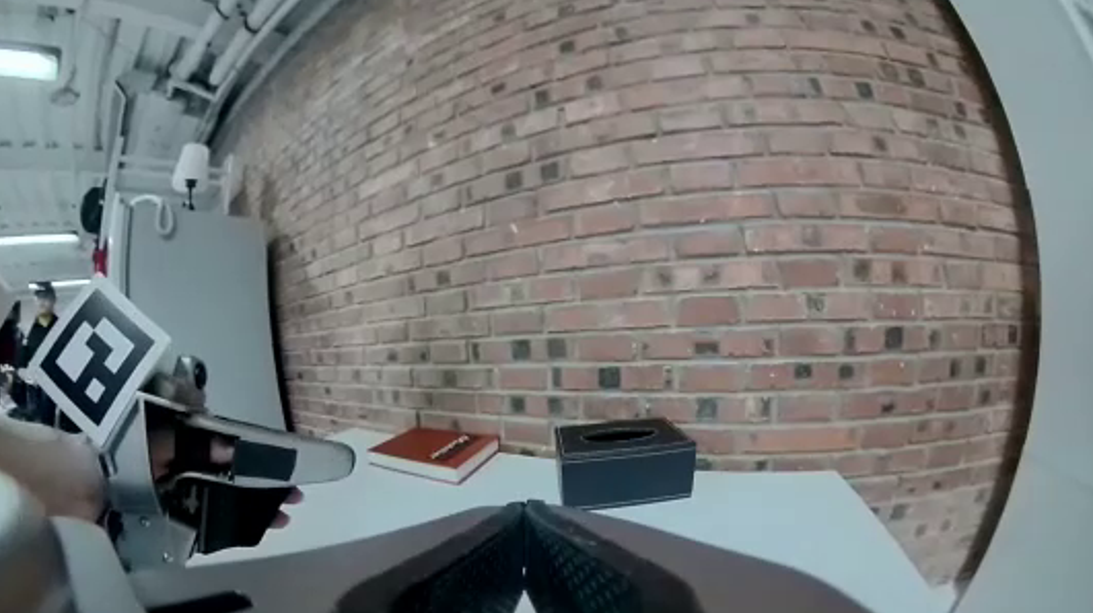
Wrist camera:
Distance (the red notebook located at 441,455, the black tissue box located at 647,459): 0.385 m
